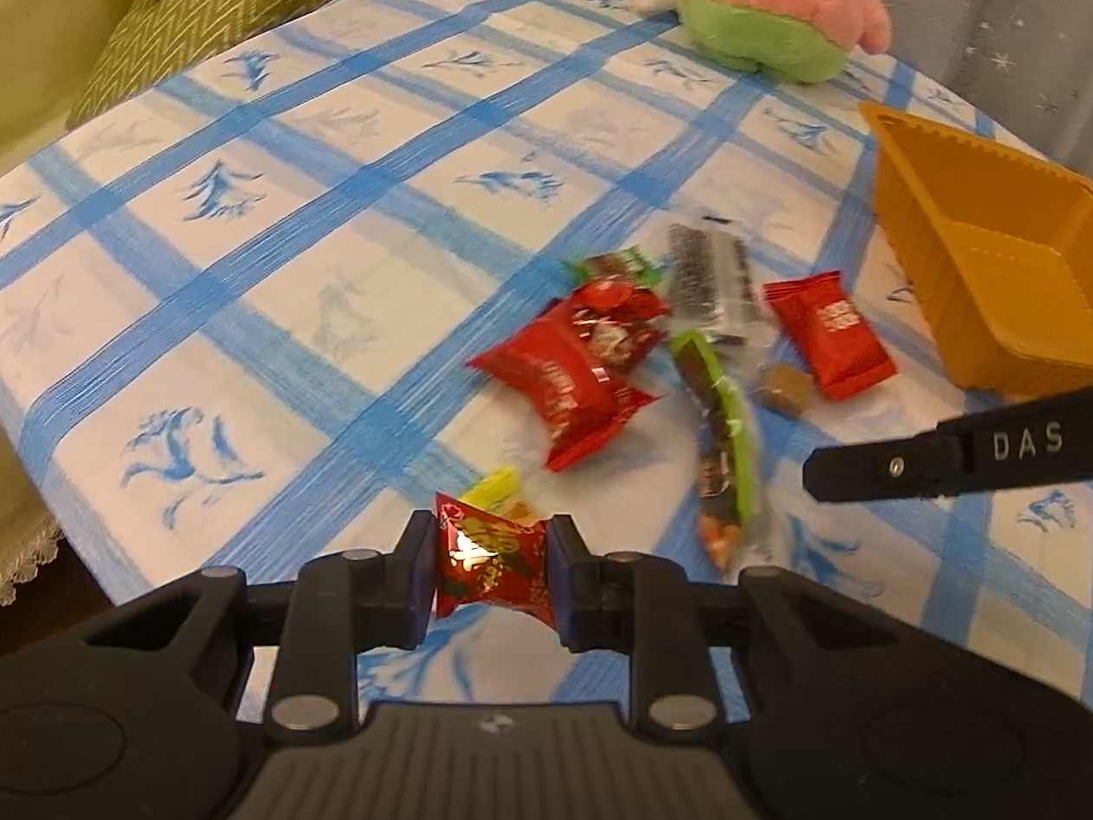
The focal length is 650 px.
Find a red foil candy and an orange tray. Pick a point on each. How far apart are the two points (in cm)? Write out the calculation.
Red foil candy: pixel (581, 399), depth ≈ 22.6 cm
Orange tray: pixel (1032, 282), depth ≈ 35.4 cm
Offset in the image plane ≈ 37.9 cm
Depth offset = 35.4 - 22.6 = 12.8 cm
Straight-line distance = sqrt(offset in the image plane^2 + depth offset^2) = sqrt(37.9^2 + 12.8^2) = 40.0 cm
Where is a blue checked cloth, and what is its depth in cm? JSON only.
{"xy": [221, 309], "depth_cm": 27.6}
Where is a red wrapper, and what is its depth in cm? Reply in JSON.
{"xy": [845, 356], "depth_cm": 26.6}
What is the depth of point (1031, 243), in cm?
38.4
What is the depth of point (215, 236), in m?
0.305
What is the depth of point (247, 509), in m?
0.218
